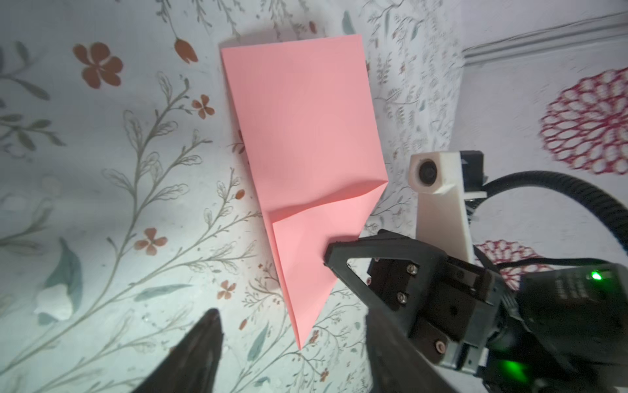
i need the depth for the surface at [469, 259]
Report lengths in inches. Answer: 6.4 in
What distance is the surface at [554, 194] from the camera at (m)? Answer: 0.509 m
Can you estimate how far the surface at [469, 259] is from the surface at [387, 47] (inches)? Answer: 9.5 in
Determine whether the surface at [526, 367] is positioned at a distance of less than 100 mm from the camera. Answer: no
